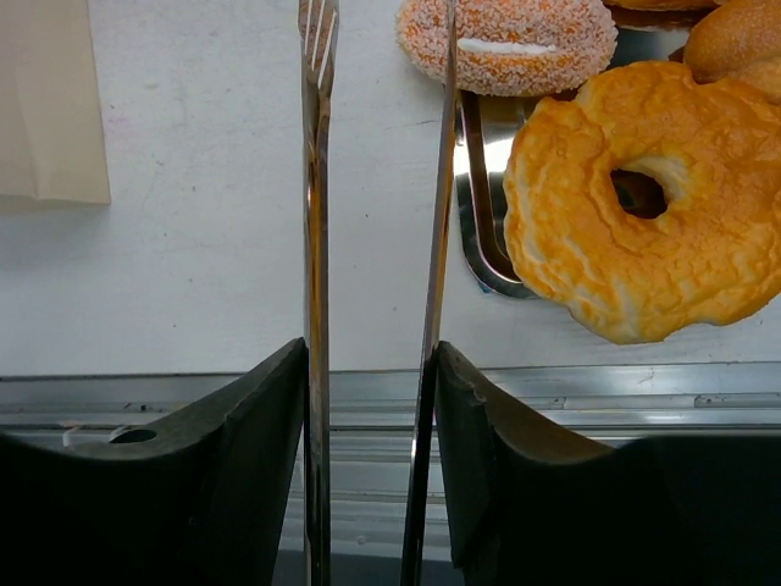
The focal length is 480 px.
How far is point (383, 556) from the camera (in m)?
0.343
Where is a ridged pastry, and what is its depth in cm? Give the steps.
Location: (638, 280)
Edge pixels: (642, 62), (642, 342)
Size in the image = 342 − 62 = 280 px
True size ≈ 13.8 cm
Depth = focal length × true size ÷ size in the image = 480 × 13.8 ÷ 280 = 23.7 cm
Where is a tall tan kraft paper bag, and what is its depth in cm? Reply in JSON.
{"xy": [53, 151], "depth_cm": 31.1}
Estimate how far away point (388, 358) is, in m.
0.321
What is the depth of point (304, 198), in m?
0.324
